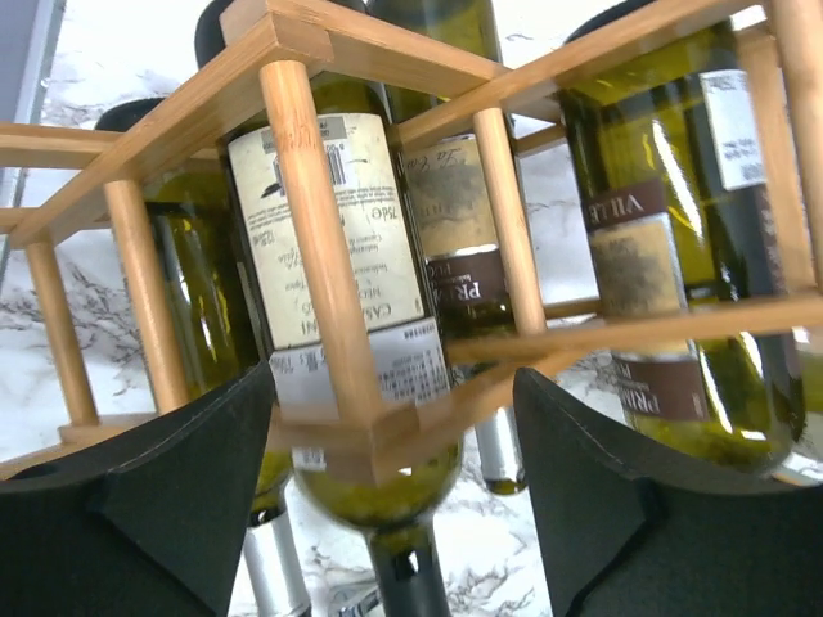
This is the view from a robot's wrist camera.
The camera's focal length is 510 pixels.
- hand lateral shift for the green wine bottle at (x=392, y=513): 0.1 in to the left.
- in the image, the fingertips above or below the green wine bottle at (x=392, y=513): Above.
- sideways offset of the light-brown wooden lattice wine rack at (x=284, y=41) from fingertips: 1.0 in to the left.
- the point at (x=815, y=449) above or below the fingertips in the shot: Below.
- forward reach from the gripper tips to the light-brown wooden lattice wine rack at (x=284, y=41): 2.0 in.
